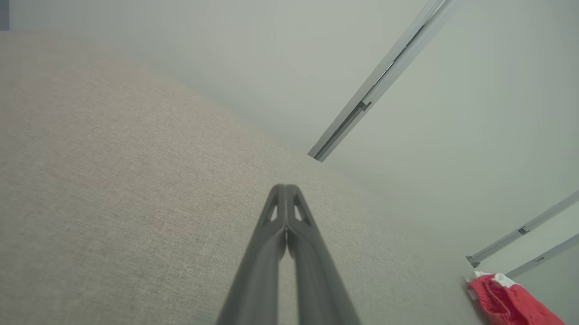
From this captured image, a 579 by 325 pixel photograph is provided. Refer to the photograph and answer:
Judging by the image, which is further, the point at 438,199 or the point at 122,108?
the point at 438,199

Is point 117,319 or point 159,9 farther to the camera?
point 159,9

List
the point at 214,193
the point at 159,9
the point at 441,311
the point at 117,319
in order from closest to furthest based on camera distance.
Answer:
1. the point at 117,319
2. the point at 214,193
3. the point at 441,311
4. the point at 159,9

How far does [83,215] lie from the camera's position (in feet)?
0.505

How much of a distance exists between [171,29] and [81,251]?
657 millimetres

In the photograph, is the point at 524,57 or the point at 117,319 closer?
the point at 117,319

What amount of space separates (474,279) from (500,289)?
0.054 m

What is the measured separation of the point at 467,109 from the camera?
0.744 metres

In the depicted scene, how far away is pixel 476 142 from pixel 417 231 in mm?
544

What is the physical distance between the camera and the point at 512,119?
0.757 m

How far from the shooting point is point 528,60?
2.196ft

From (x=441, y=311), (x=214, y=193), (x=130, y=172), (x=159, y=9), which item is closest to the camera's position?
(x=130, y=172)

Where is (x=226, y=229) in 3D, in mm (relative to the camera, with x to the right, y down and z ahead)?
(-59, 63, 211)

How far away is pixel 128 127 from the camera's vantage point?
24.1 cm

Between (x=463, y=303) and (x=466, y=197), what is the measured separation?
702mm

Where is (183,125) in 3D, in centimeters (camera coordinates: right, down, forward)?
(-13.9, -4.8, 30.0)

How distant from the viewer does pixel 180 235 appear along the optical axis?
0.182 metres

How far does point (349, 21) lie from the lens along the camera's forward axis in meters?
0.628

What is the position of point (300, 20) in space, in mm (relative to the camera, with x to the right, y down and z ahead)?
(28, -380, 620)

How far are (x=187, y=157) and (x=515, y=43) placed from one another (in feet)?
3.096

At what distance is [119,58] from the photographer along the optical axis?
0.352 m

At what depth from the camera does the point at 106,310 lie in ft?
0.408

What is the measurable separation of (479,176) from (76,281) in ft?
3.719
